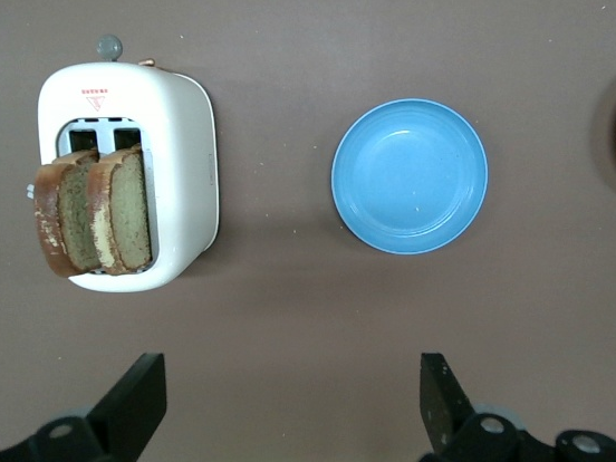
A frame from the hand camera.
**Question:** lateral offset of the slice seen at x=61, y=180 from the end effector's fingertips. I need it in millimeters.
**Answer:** 203 millimeters left.

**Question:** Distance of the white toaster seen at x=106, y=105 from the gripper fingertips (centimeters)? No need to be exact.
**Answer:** Approx. 33 centimeters.

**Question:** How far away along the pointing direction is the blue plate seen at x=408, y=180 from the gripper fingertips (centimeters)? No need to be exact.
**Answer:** Approx. 41 centimeters.

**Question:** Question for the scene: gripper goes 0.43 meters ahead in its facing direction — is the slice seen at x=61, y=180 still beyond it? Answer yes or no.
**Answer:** No.

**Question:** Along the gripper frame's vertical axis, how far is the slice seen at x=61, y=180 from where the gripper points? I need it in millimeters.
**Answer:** 61 millimeters up.

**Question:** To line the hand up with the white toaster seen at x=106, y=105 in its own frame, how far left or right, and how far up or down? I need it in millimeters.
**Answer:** 187 millimeters left and 127 millimeters up.

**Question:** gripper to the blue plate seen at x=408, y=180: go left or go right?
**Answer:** Right.

